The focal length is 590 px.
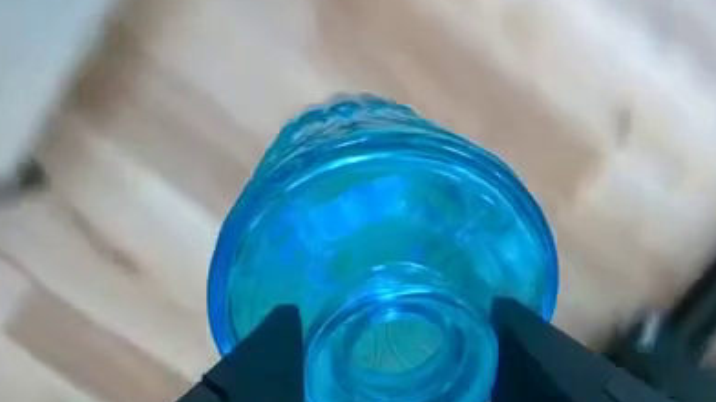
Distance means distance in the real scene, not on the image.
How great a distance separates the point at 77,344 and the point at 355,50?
236 millimetres

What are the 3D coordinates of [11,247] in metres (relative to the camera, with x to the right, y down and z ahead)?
(-0.202, 0.027, 0.334)

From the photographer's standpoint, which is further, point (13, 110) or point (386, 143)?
point (13, 110)

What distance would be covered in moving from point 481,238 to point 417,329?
2.4 centimetres

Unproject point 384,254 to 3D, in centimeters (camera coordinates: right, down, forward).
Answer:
(0.5, 1.0, 11.3)

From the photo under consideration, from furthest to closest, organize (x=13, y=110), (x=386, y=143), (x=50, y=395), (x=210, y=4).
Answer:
(x=50, y=395) → (x=210, y=4) → (x=13, y=110) → (x=386, y=143)

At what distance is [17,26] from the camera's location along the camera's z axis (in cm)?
27.8

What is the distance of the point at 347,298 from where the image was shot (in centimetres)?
10.3

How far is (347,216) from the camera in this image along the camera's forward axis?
0.113 meters

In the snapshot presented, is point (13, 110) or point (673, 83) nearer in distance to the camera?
point (13, 110)

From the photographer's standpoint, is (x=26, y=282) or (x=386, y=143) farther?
(x=26, y=282)

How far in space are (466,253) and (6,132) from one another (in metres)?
0.259

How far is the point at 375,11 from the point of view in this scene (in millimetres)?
326

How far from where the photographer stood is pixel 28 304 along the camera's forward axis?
33.8 cm

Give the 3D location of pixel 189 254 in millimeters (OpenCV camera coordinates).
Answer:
(-98, 31, 338)

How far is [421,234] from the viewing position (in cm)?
11.4

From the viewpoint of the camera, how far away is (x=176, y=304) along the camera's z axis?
34.1 centimetres

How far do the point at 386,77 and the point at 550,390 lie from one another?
27.4cm

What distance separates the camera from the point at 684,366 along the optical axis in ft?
1.056

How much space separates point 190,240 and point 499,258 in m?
0.253

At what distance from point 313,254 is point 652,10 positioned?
0.975 feet

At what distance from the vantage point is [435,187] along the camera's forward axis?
11.4 cm

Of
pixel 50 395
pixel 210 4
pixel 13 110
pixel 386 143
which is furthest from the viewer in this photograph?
pixel 50 395
